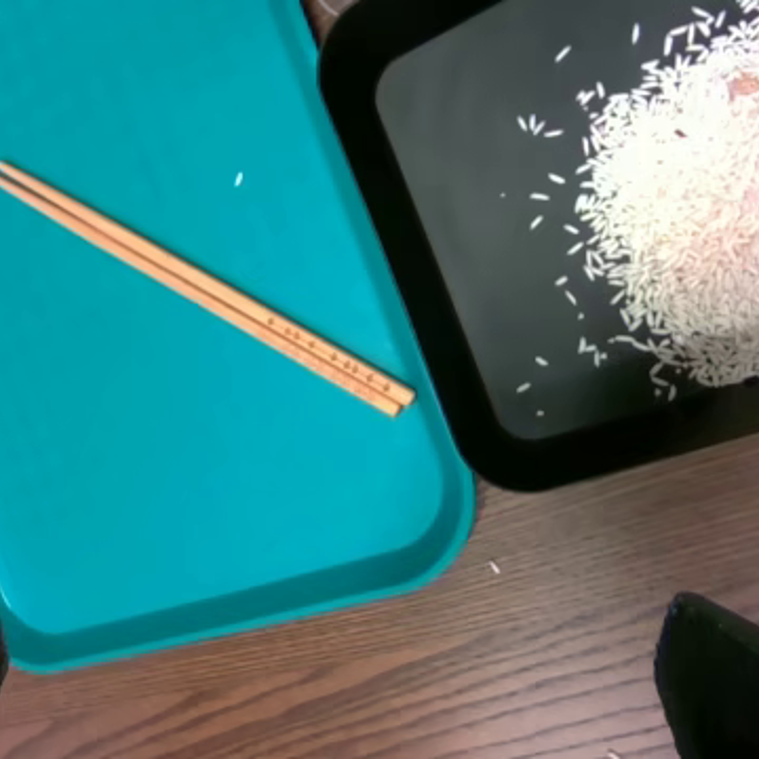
- left or right from the gripper to the teal tray seen at 176,496: left
- required lateral move for the black tray seen at 490,308: right
- forward gap from fingertips along the approach axis to the black tray seen at 490,308: 7.6 inches
- the teal tray seen at 176,496 forward separation from the gripper tips along the approach axis: 8.5 inches
